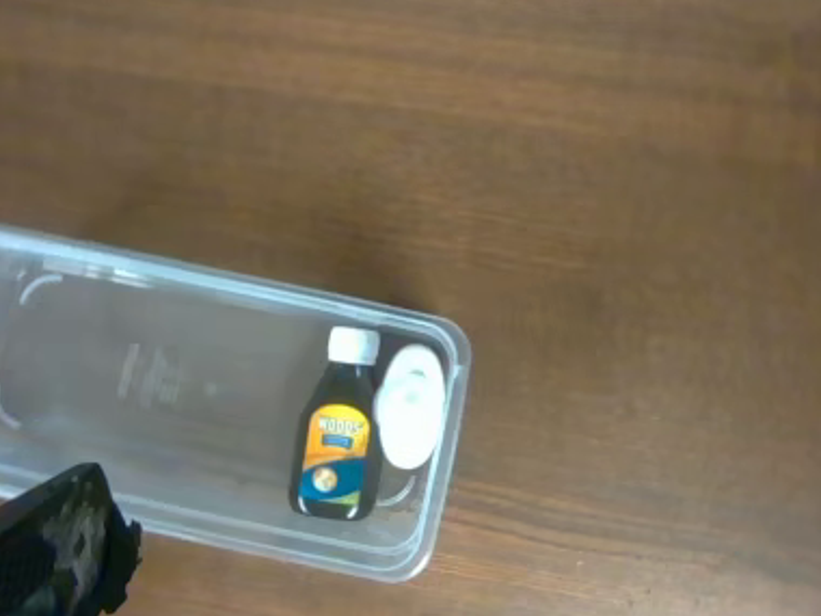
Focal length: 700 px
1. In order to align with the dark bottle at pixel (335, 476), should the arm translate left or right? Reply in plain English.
Relative to the gripper, the dark bottle at pixel (335, 476) is on the left.
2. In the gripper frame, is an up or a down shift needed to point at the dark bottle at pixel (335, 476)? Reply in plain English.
For pointing at the dark bottle at pixel (335, 476), the required vertical shift in the gripper frame is down.
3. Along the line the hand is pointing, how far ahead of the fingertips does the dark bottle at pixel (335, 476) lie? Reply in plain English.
Ignoring sideways offset, the dark bottle at pixel (335, 476) is ahead of the fingertips along the gripper's axis by 9.8 in.
